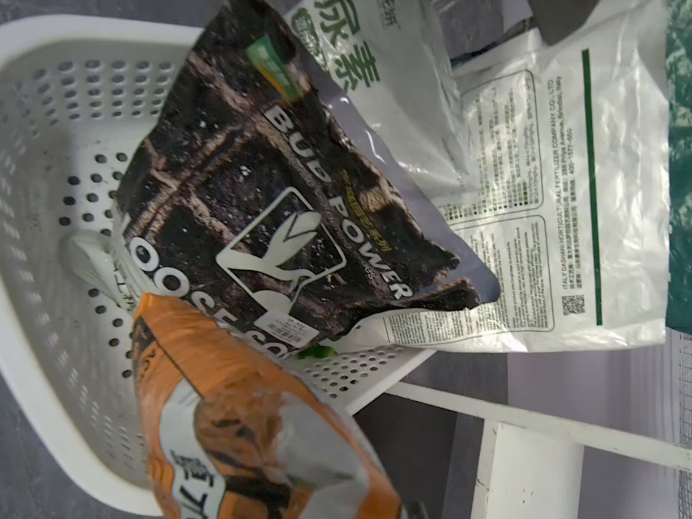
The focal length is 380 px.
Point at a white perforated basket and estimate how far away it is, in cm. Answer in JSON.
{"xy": [43, 106], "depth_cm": 20.1}
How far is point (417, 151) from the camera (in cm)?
21.7
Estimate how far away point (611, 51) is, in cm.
20.5
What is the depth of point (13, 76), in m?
0.165
